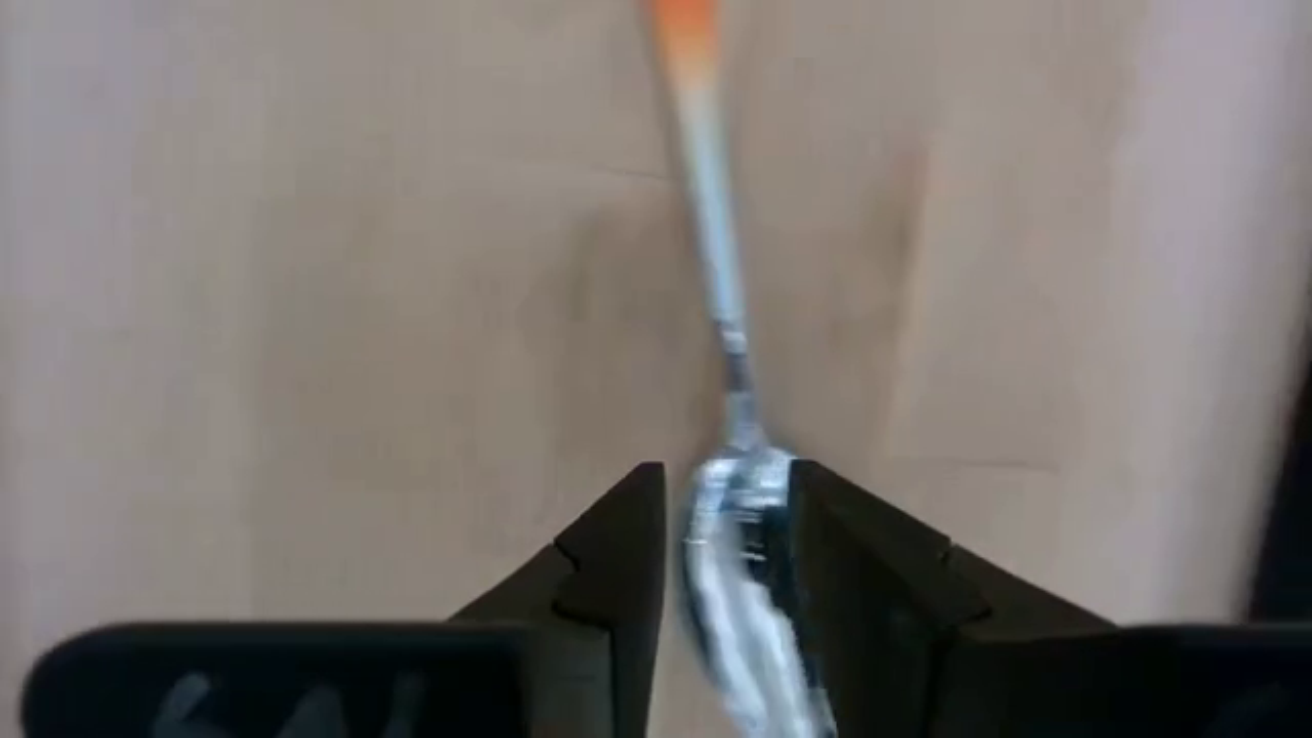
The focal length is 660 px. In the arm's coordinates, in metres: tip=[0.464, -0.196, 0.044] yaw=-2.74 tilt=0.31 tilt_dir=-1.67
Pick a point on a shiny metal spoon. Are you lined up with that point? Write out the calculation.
Shiny metal spoon: at (734, 552)
Where the gripper would land: (677, 434)
Offset right in the image ~ 0.010 m
Offset up in the image ~ -0.024 m
Image right, in the arm's axes = (cos(yaw), sin(yaw)) = (cos(-2.74), sin(-2.74)) = (-0.920, -0.391)
Image up, in the arm's axes = (-sin(yaw), cos(yaw)) = (0.391, -0.920)
Move = offset right * image right + offset up * image up = 0.010 * (-0.920, -0.391) + (-0.024) * (0.391, -0.920) = (-0.019, 0.018) m
New position = tip + move = (0.464, -0.196) + (-0.019, 0.018) = (0.445, -0.178) m
Distance to move = sqrt((-0.019)**2 + 0.018**2) = 0.026 m
Lined up (within 0.02 m)? 0.026 >= 0.02, so no
